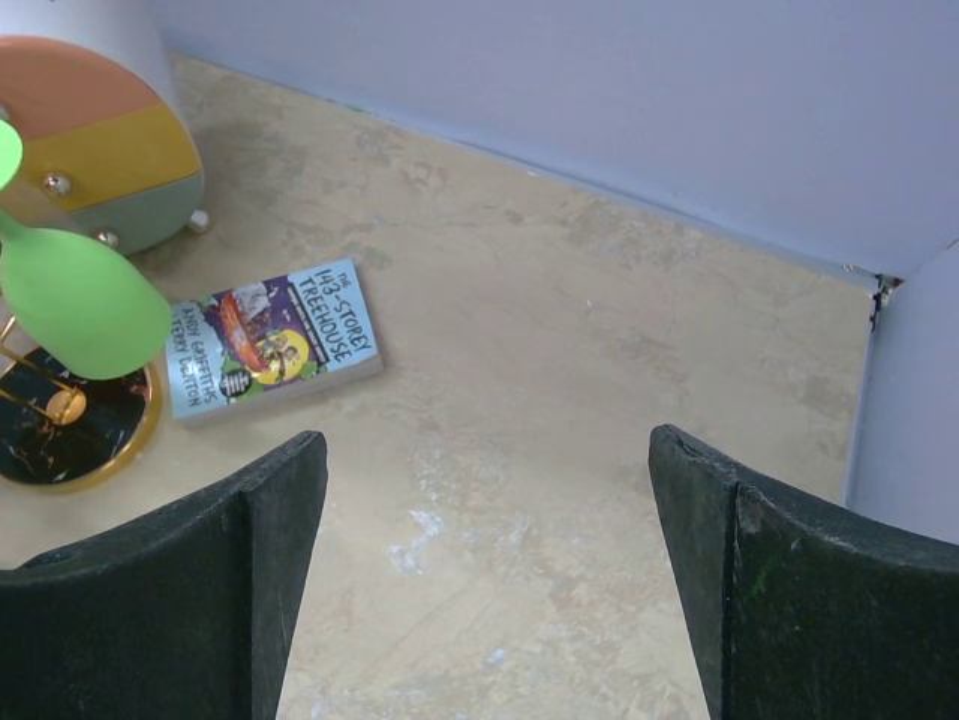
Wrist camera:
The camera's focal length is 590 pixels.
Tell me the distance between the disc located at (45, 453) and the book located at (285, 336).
23.5 cm

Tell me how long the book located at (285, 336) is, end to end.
19.9 cm

